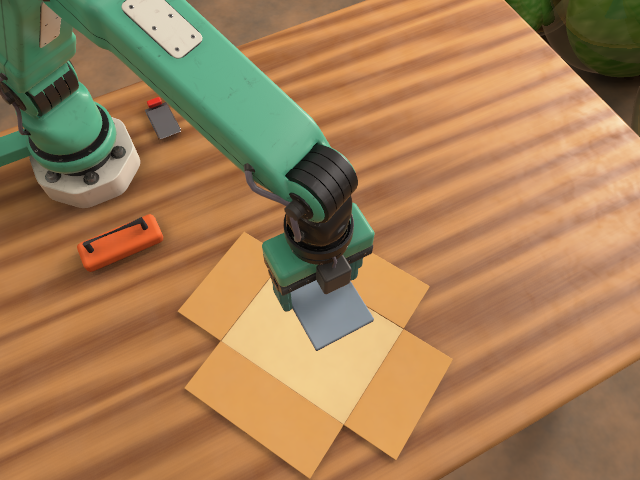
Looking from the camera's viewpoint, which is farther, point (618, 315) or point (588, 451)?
point (588, 451)

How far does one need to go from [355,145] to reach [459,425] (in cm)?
51.0

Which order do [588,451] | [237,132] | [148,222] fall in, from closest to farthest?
[237,132], [148,222], [588,451]

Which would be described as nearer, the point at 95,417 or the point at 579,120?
the point at 95,417

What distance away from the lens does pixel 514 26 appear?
1.181m

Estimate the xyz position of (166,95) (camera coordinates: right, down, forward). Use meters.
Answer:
(-0.131, -0.123, 0.483)

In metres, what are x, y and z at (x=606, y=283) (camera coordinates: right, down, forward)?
(0.459, 0.070, 0.906)

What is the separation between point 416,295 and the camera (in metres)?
0.889

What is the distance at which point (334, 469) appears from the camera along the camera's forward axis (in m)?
0.773

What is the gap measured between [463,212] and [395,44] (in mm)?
409

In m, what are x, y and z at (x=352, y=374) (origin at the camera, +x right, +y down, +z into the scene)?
(0.048, 0.197, 0.831)

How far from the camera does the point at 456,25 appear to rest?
1.182 meters

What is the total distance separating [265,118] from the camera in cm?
47.3

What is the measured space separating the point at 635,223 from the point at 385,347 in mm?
488

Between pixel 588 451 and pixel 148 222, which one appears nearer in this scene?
pixel 148 222

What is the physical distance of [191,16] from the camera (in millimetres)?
476

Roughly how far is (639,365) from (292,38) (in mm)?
1285

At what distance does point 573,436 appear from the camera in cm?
148.6

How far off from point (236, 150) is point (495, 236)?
0.599 m

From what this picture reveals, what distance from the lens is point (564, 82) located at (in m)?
1.109

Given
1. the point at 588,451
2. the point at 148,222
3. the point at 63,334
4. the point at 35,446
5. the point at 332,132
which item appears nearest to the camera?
the point at 35,446

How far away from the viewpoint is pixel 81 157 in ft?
2.923

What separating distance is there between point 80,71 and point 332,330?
1819 millimetres
